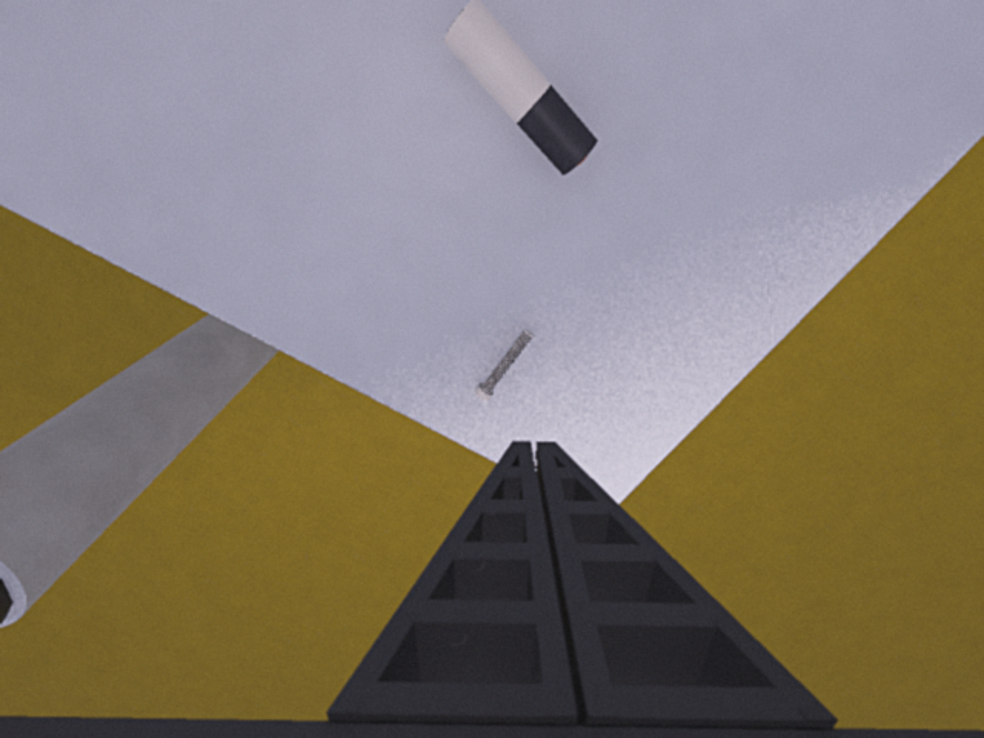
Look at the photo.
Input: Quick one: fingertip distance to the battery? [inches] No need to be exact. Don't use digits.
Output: five inches
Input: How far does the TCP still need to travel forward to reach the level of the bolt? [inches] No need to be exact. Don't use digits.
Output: five inches
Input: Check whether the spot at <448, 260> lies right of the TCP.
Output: nope
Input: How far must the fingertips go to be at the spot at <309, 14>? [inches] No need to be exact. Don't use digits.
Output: seven inches
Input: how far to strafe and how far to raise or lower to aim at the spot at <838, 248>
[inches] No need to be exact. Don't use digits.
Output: six inches right, one inch up
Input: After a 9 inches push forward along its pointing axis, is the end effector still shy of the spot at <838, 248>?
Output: nope
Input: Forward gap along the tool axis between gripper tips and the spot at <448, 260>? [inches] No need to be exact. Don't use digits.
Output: five inches
